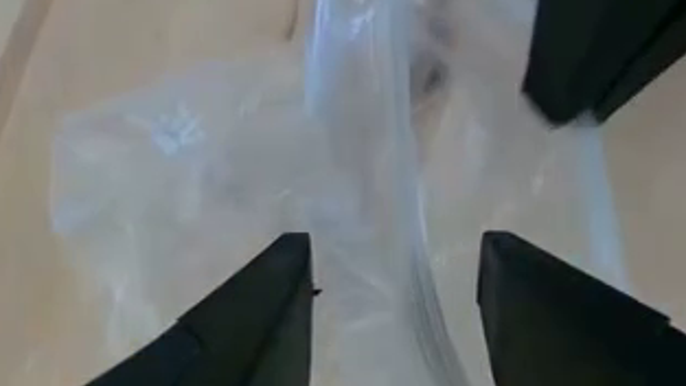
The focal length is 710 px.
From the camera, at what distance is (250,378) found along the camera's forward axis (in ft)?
0.21

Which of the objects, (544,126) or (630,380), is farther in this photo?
(544,126)

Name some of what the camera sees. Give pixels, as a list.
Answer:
- clear plastic bag (259,159)

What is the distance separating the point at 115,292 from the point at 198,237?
0.102 ft

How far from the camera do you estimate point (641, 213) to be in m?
0.20

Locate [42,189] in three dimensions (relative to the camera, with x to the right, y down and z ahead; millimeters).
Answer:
(-95, -1, 221)

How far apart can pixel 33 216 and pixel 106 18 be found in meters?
0.07

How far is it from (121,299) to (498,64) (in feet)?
0.44

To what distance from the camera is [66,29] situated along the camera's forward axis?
0.22m

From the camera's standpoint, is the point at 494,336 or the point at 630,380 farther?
the point at 494,336

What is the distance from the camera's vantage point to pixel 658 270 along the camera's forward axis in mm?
202

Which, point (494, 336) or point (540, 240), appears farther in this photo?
point (540, 240)

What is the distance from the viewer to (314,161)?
21.2 centimetres

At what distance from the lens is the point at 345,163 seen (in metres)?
0.21

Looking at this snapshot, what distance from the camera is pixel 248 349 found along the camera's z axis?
6.9cm

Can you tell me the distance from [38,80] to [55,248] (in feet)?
0.18

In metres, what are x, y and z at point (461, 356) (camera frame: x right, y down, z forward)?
(0.033, 0.046, 0.206)

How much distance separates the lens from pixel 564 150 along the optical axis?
0.21 m
